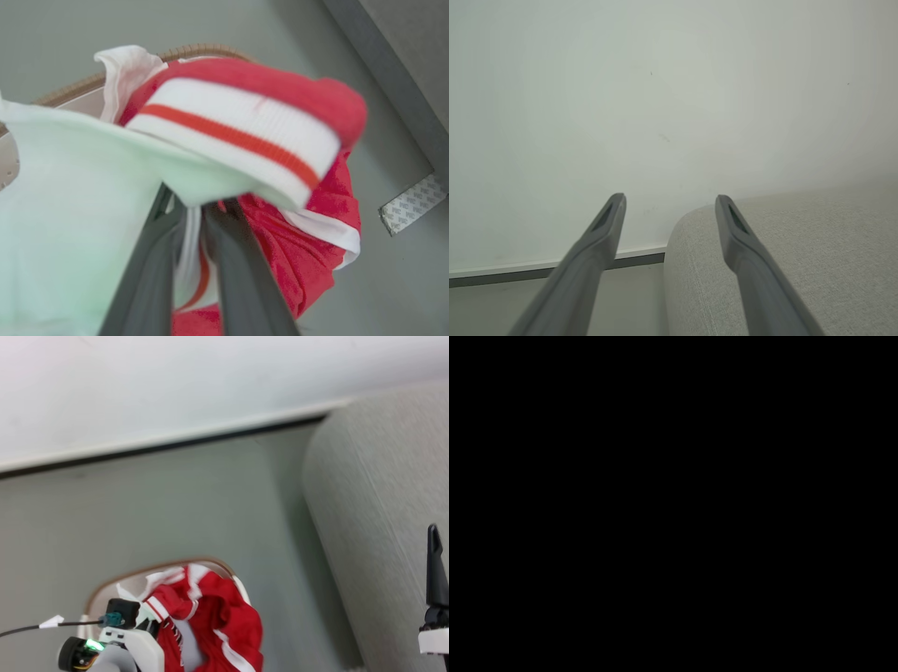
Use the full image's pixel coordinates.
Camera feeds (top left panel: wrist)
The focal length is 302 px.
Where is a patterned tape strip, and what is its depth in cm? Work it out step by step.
Pixel: (412, 203)
Edges: (404, 191), (421, 216)
Size in pixels = √((421 − 404)² + (216 − 191)²) = 30 px
True size ≈ 4.3 cm
Depth = focal length × true size / size in pixels = 302 × 4.3 / 30 = 43.3 cm
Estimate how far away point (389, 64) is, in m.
0.396
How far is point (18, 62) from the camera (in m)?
0.423
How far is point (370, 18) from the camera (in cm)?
38.5
